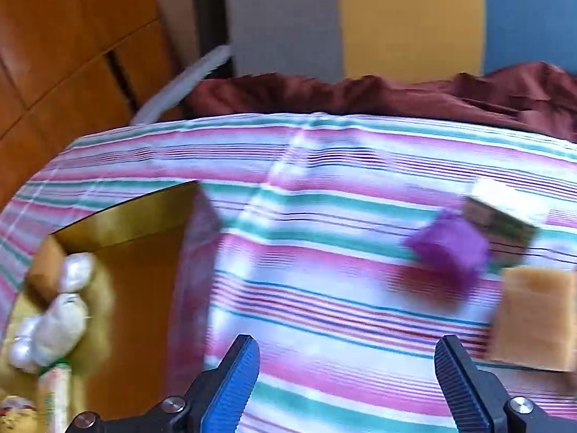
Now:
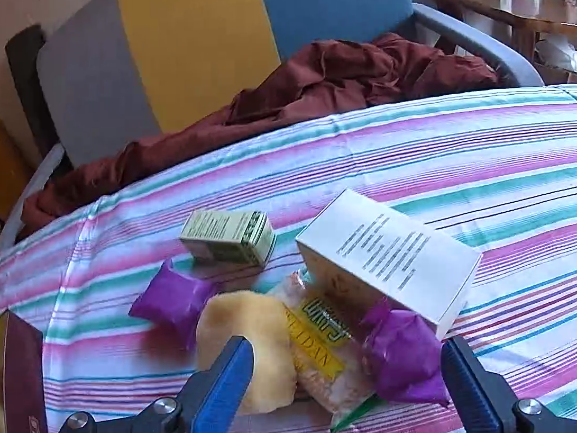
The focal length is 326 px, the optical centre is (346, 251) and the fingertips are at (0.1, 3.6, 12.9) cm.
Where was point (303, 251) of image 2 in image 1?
out of view
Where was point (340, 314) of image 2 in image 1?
out of view
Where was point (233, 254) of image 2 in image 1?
[513, 231]
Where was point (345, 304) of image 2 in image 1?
out of view
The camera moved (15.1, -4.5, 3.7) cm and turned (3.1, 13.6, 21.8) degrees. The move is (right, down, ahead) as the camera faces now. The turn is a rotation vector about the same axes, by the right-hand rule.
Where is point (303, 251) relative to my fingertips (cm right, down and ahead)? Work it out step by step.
Match in image 1: out of view, so can't triangulate
Depth ≈ 19.7 cm
Right of the camera = (x − centre x) × depth / focal length = (303 − 346) × 19.7 / 326 = -2.6 cm
Down from the camera = (y − centre y) × depth / focal length = (251 − 251) × 19.7 / 326 = 0.0 cm
From the fingertips = (right, down, depth) − fingertips = (-2.6, 0.0, 19.7) − (0.1, 3.6, 12.9) = (-2.7, -3.6, 6.8) cm
Would the fingertips close on that exact spot? no
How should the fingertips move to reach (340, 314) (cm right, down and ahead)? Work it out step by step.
Match in image 1: out of view, so can't triangulate
Depth ≈ 19.2 cm
Right of the camera = (x − centre x) × depth / focal length = (340 − 346) × 19.2 / 326 = -0.4 cm
Down from the camera = (y − centre y) × depth / focal length = (314 − 251) × 19.2 / 326 = 3.7 cm
From the fingertips = (right, down, depth) − fingertips = (-0.4, 3.7, 19.2) − (0.1, 3.6, 12.9) = (-0.5, 0.1, 6.3) cm
Would the fingertips close on that exact spot? no
